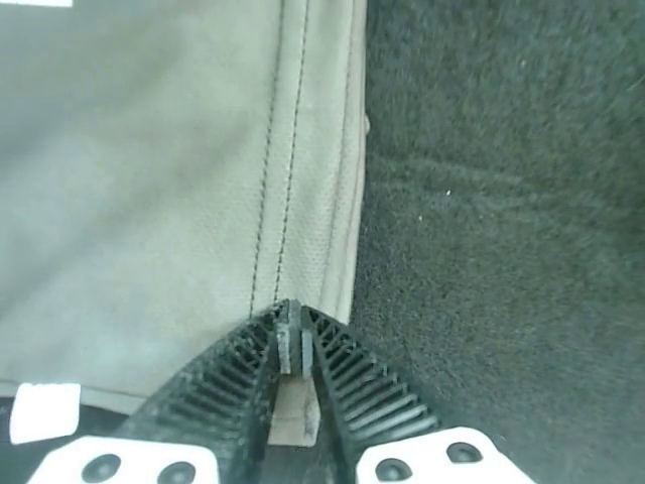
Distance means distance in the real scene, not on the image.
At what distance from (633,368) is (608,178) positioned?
0.06 meters

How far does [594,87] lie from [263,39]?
97 mm

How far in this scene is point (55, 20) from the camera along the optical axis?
132mm

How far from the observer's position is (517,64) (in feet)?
0.44

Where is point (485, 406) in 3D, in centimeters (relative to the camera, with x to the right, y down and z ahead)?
(5.4, 5.5, 14.8)

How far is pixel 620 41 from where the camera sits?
0.13m

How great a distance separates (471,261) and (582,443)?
2.74 inches

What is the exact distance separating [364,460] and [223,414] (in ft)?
0.10

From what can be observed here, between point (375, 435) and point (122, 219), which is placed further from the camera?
point (122, 219)

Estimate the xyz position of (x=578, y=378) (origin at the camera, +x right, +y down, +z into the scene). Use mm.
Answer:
(82, 45, 145)

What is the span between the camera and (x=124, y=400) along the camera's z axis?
139 mm

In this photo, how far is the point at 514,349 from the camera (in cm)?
14.5

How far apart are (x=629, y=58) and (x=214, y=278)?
0.449 ft

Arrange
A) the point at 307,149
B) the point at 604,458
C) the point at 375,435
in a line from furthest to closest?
the point at 604,458 > the point at 307,149 > the point at 375,435

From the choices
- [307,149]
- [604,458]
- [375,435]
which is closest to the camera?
[375,435]

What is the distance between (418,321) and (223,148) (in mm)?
80

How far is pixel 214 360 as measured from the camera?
102mm

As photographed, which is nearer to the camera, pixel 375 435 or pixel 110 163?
pixel 375 435

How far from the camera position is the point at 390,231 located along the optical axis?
14.3cm

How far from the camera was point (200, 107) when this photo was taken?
131 mm

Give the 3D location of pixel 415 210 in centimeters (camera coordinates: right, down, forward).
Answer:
(3.1, -0.8, 14.2)

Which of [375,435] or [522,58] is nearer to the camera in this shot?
[375,435]

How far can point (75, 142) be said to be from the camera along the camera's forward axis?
13.6cm
